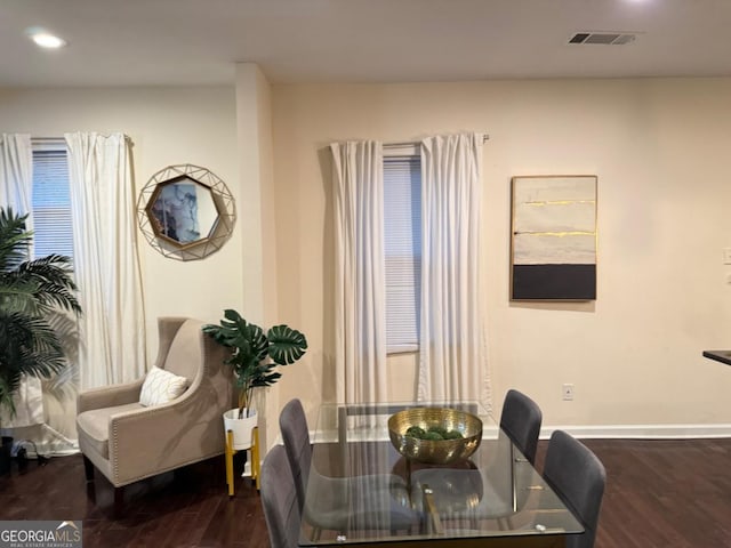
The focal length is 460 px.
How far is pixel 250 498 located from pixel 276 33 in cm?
269

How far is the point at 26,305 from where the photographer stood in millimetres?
3000

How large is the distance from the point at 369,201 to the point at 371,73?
876mm

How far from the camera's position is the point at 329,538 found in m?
1.41

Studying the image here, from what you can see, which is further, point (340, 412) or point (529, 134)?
point (529, 134)

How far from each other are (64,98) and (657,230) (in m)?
4.49

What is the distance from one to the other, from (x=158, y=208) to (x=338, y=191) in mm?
1340

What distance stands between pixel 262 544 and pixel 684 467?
2738mm

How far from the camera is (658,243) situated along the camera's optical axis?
3486 millimetres

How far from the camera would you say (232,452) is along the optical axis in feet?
9.19

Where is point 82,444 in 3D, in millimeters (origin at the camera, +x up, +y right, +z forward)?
(-1072, -1774, 2916)

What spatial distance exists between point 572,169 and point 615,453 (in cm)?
207

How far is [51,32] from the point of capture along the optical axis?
2506 millimetres

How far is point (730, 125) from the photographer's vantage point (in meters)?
3.43

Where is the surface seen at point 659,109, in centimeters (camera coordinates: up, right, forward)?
(122, 217, 343)

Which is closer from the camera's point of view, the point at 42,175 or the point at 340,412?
the point at 340,412

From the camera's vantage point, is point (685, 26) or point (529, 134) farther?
point (529, 134)

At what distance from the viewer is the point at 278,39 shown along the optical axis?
104 inches

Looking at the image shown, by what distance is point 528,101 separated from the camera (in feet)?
11.3

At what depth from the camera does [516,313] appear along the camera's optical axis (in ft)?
11.6

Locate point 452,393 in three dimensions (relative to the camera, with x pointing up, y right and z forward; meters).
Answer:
(-0.88, 0.65, 3.44)
